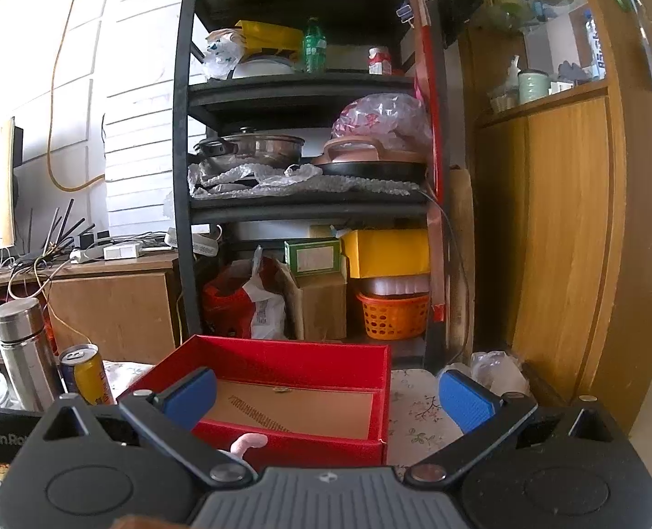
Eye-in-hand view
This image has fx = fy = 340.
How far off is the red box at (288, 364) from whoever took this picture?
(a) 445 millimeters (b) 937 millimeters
a
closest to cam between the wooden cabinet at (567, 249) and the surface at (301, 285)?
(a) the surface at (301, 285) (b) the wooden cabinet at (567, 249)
b
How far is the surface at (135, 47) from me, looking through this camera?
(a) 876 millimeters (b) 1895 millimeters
a
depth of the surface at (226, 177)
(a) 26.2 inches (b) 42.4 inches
a
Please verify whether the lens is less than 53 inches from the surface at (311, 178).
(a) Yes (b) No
a
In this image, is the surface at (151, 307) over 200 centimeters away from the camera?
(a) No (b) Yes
a
